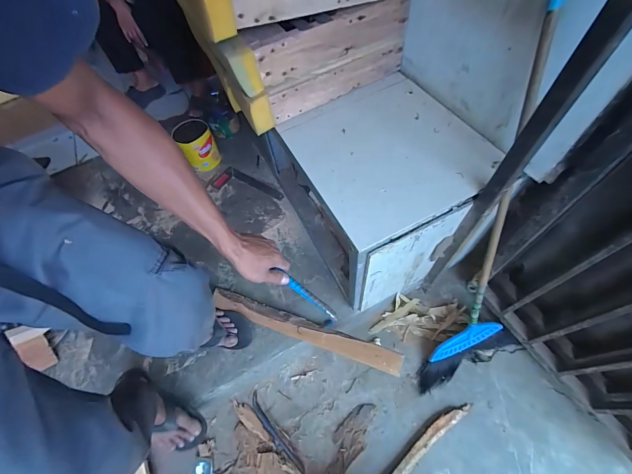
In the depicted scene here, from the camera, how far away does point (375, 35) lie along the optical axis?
27.00 inches

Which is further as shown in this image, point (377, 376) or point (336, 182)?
point (377, 376)

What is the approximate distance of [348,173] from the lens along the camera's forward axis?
2.100 ft

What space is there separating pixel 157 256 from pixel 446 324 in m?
0.884

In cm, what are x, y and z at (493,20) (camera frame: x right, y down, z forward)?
(34.5, -42.0, 55.4)

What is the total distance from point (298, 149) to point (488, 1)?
471mm

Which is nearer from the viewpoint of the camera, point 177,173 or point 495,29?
point 177,173

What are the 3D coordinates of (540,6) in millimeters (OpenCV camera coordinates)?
(364, -374, 463)

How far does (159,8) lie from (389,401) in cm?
161.2

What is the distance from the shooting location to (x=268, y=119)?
2.300ft

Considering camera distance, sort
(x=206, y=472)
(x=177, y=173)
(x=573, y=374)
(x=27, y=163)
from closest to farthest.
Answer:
1. (x=177, y=173)
2. (x=27, y=163)
3. (x=573, y=374)
4. (x=206, y=472)

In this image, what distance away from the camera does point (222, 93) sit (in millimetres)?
1228

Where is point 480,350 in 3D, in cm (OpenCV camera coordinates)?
(51.9, 35.9, 90.0)

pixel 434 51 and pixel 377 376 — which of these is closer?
pixel 434 51

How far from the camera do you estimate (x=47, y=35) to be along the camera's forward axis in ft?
0.654

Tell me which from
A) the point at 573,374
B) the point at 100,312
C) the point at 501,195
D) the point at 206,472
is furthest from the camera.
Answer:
the point at 206,472

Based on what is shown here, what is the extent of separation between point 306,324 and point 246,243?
460 millimetres

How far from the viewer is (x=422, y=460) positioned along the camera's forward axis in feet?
2.618

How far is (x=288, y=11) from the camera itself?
1.795ft

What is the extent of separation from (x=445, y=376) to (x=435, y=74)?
0.857 m

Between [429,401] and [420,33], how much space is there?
100.9 cm

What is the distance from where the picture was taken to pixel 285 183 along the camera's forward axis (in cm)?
111.7

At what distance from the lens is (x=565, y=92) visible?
14.97 inches
